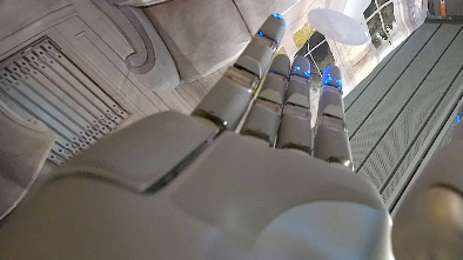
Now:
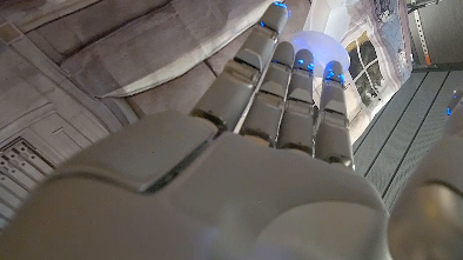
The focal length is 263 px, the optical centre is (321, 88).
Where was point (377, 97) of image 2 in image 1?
[388, 39]
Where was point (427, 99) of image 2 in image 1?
[436, 51]
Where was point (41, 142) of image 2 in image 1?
[66, 43]
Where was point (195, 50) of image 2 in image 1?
out of view
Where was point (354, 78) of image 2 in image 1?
[367, 17]
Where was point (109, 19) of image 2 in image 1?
out of view
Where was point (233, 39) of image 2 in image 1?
out of view
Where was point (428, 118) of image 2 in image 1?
[435, 69]
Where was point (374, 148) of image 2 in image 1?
[377, 94]
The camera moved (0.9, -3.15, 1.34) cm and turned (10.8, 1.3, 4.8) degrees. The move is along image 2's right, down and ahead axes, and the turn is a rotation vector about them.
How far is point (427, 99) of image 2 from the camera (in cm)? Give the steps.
In image 1: (436, 51)
Lens distortion: small
With the camera's turn undone = (436, 51) rotated by (-10.8, -1.3, -4.8) degrees = (426, 92)
Parallax in y = 92 - 99 = -7 px, too small to triangulate
Depth ≈ 216.4 cm
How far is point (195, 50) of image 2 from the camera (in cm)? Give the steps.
In image 1: out of view, so can't triangulate
Depth ≈ 53.3 cm
